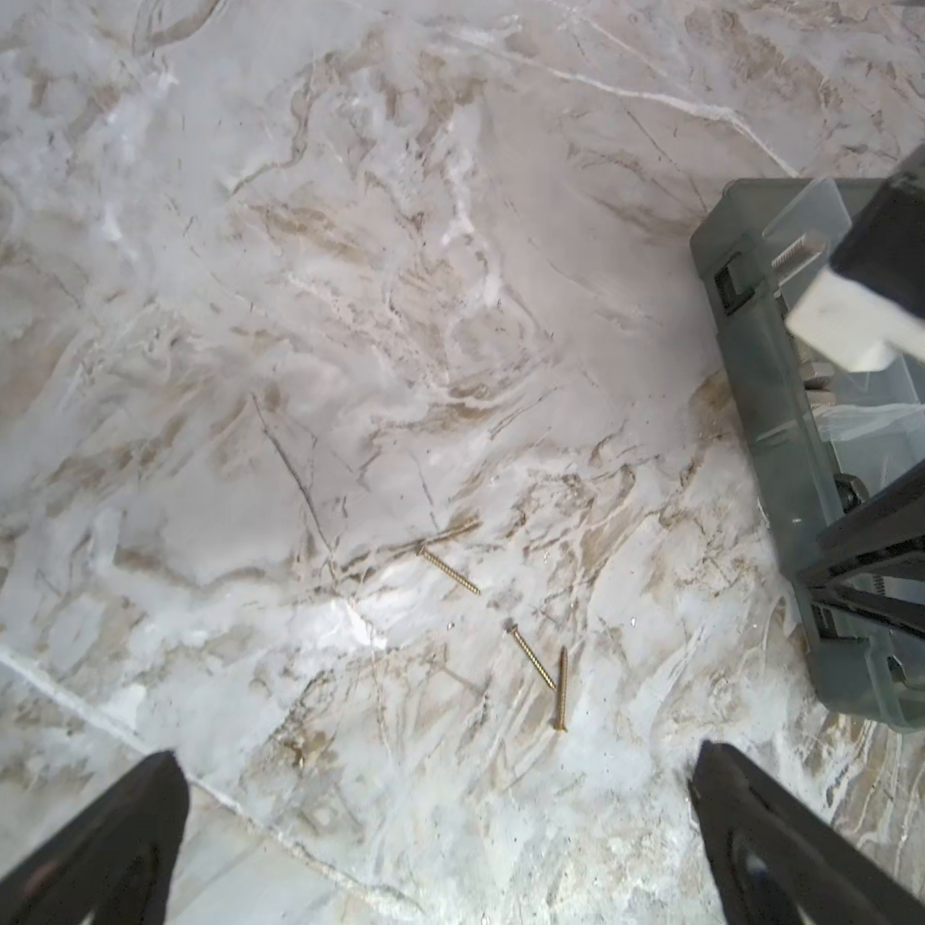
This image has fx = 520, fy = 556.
Query: After going 30 centimeters forward, am I still short of the thin gold screw located at 425,553? (Y/N)
Result: N
